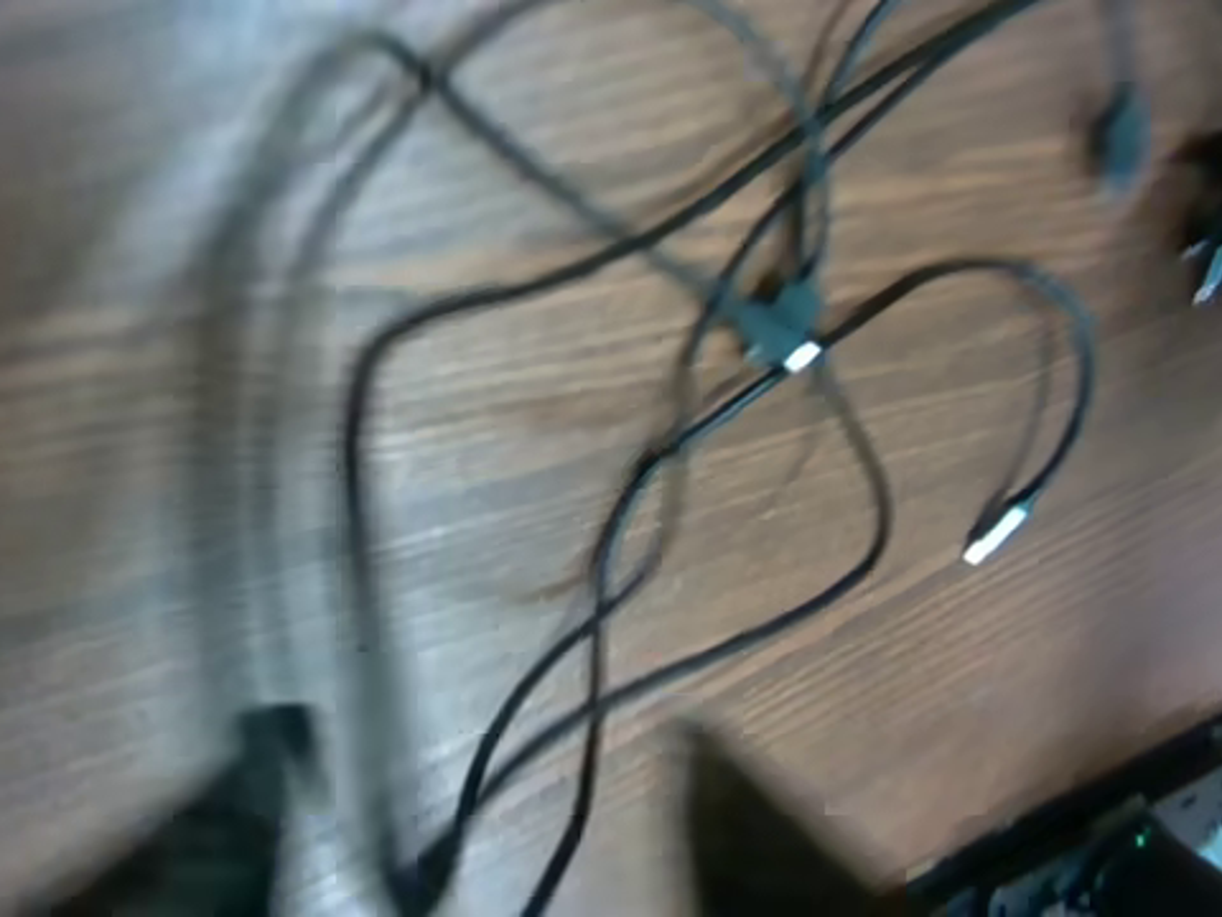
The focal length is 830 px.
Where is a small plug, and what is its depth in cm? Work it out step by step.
Location: (1118, 143)
Endpoints: (1120, 85), (1120, 192)
Apparent span = 192 - 85 = 107 px
Physical span ≈ 3.9 cm
Distance = focal length × physical span / apparent span = 830 × 3.9 / 107 = 30.3 cm
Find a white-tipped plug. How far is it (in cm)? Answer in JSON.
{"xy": [989, 536], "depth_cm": 35.9}
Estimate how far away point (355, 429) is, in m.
0.232
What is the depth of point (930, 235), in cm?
28.9
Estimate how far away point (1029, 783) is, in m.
0.453
